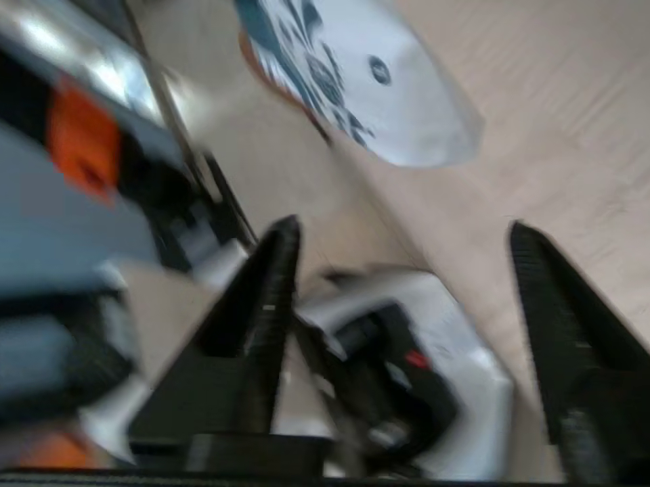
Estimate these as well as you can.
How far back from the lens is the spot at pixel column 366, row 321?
around 94.2 cm
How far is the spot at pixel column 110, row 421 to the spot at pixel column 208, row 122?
around 169.7 cm
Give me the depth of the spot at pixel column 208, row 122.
around 186.2 cm
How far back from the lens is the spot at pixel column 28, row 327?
around 33.7 cm
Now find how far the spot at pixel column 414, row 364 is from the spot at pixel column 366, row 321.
around 14.7 cm
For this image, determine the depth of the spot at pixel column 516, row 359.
around 24.3 cm
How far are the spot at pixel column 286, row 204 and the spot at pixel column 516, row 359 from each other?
around 126.1 cm
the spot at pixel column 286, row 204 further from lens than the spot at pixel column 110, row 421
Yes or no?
yes
